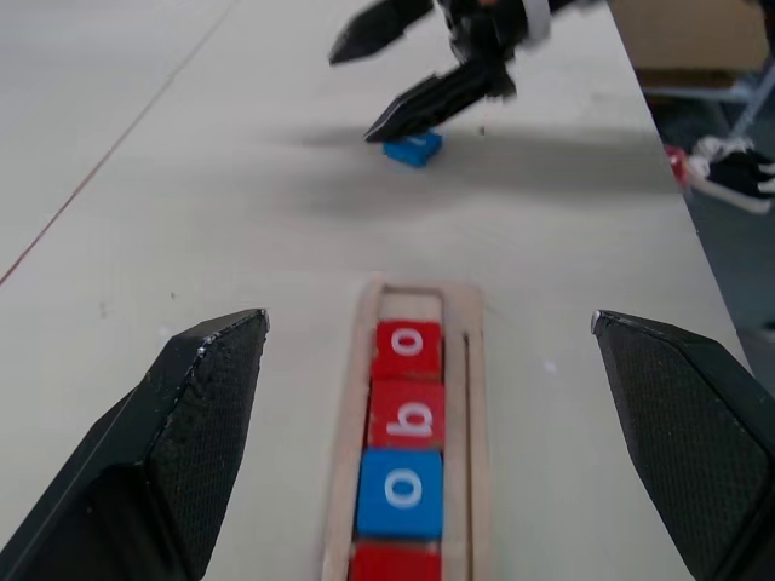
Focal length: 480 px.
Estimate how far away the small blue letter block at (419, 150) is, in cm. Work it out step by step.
Physical span ≈ 3.5 cm
Edges: (392, 158), (442, 144)
Apparent span = √((442 - 392)² + (158 - 144)²) = 52 px
Depth = focal length · physical span / apparent span = 480 · 3.5 / 52 = 32.3 cm
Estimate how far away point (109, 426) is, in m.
0.061
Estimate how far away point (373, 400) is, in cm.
20.1
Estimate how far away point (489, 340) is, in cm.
23.1
